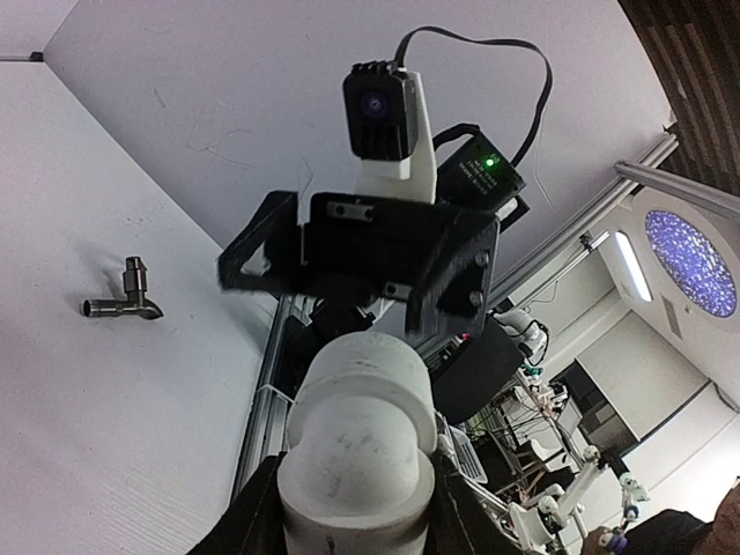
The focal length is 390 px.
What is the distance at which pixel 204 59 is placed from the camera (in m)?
0.61

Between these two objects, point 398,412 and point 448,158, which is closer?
point 398,412

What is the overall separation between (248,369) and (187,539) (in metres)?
0.28

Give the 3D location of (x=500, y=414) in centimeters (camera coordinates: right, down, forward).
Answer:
(156.8, 161.3, 403.7)

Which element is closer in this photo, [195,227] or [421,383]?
[421,383]

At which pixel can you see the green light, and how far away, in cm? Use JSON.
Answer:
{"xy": [487, 162], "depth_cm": 25.4}

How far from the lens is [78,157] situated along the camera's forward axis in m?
0.49

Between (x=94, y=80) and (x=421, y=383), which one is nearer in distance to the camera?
(x=421, y=383)

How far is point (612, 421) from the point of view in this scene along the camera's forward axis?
4046 millimetres

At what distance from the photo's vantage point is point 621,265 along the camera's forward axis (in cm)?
404.9

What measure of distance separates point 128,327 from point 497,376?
1.56m

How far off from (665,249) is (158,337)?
3.71m

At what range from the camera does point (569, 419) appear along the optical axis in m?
2.39

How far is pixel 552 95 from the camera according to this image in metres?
0.66

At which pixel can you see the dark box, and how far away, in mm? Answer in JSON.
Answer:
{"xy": [491, 185], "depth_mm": 257}

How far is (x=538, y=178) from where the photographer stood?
0.73 meters

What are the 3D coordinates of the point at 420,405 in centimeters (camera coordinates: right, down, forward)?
(1.4, 3.1, 8.5)

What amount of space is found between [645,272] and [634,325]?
1.33 m

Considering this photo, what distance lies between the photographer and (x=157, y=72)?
0.61m
